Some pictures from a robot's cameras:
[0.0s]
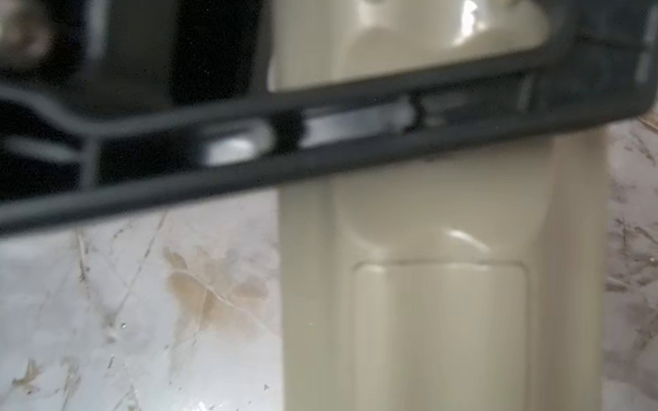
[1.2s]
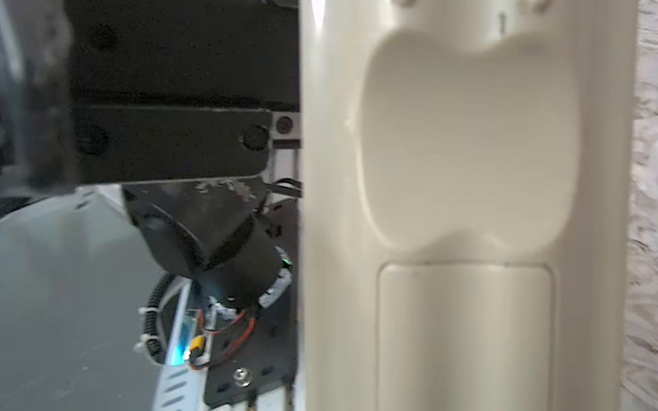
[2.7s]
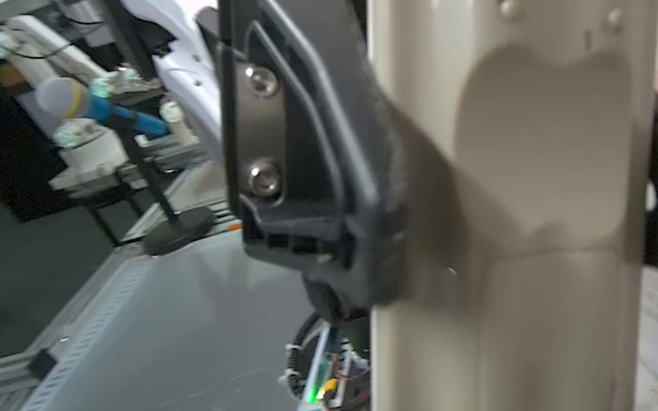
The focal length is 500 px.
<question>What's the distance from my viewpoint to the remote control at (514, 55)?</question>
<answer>0.068 meters</answer>
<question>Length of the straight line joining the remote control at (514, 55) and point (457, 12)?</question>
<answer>0.010 meters</answer>
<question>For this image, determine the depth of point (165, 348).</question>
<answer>0.664 meters</answer>
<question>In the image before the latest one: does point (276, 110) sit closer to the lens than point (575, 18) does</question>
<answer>no</answer>
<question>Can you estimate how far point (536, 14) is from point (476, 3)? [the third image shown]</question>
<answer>0.009 meters</answer>
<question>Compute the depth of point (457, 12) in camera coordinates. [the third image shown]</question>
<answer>0.069 meters</answer>
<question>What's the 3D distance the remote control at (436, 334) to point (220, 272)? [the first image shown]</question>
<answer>0.208 meters</answer>
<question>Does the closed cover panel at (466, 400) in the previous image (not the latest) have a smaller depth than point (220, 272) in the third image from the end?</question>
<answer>yes</answer>
